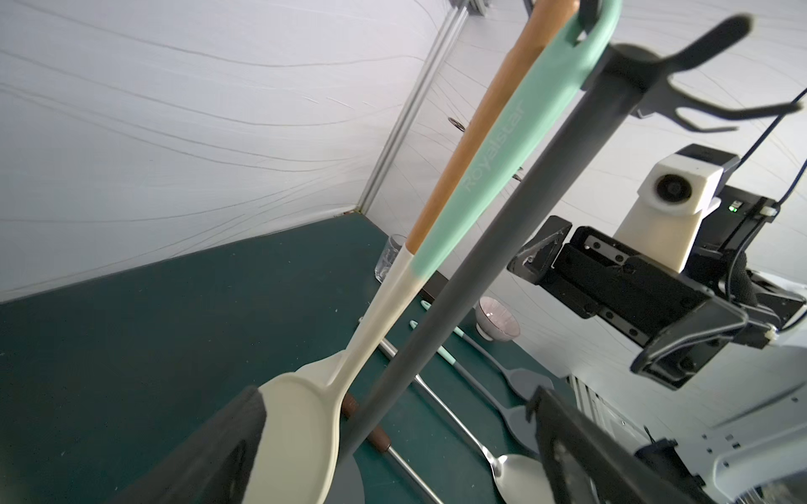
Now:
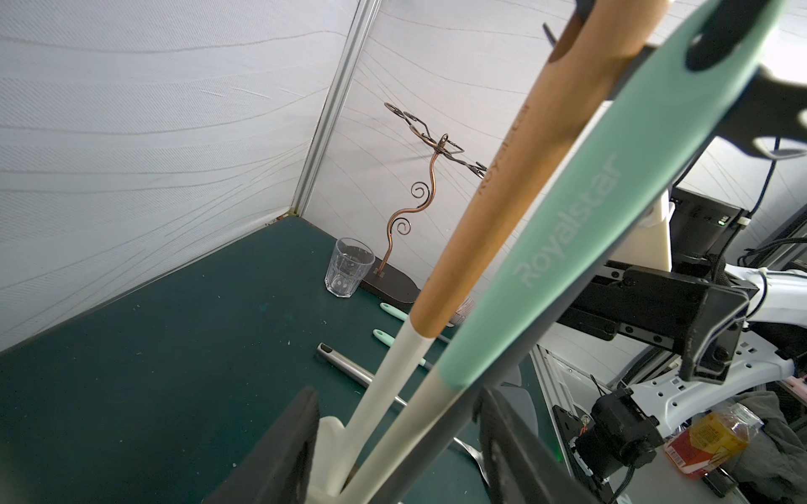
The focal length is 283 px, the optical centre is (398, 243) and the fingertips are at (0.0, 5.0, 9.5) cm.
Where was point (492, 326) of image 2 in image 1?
[448, 223]
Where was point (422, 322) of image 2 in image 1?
[411, 242]
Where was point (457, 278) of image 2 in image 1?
[437, 205]
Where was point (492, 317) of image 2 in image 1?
[451, 213]
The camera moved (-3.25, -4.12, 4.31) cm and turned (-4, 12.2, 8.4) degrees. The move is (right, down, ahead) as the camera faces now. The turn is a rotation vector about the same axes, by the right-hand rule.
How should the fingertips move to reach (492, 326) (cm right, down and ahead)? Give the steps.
In image 1: (448, 223)
Lens distortion: small
With the camera's turn undone = (448, 223) rotated by (4, -12.2, -8.4) degrees = (383, 201)
Parallax in y = 201 - 326 = -125 px
Pixels from centre = 201 - 243 = -42 px
Depth = (focal length · move down - pixels from centre · move ahead) / parallax = (283 · (-4.12) - (-42) · 4.31) / (-125) = (-1165.96 - (-181.02)) / (-125) = -984.94 / (-125) = 7.9 cm
Right of the camera = (x - centre x) · depth / focal length = (492 - 398) · 7.9 / 283 = 2.6 cm
Down from the camera = (y - centre y) · depth / focal length = (326 - 243) · 7.9 / 283 = 2.3 cm
From the fingertips = (right, down, depth) - fingertips = (2.6, 2.3, 7.9) - (0.0, 5.0, 9.5) = (2.6, -2.7, -1.6) cm
Is that point where the fingertips would close? no
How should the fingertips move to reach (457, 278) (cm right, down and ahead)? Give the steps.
In image 1: (437, 205)
Lens distortion: small
With the camera's turn undone = (437, 205) rotated by (4, -12.2, -8.4) degrees = (369, 184)
Parallax in y = 184 - 278 = -94 px
Pixels from centre = 184 - 243 = -59 px
Depth = (focal length · move down - pixels from centre · move ahead) / parallax = (283 · (-4.12) - (-59) · 4.31) / (-94) = (-1165.96 - (-254.29)) / (-94) = -911.67 / (-94) = 9.7 cm
Right of the camera = (x - centre x) · depth / focal length = (457 - 398) · 9.7 / 283 = 2.0 cm
Down from the camera = (y - centre y) · depth / focal length = (278 - 243) · 9.7 / 283 = 1.2 cm
From the fingertips = (right, down, depth) - fingertips = (2.0, 1.2, 9.7) - (0.0, 5.0, 9.5) = (2.0, -3.8, 0.2) cm
Is that point where the fingertips would close? no
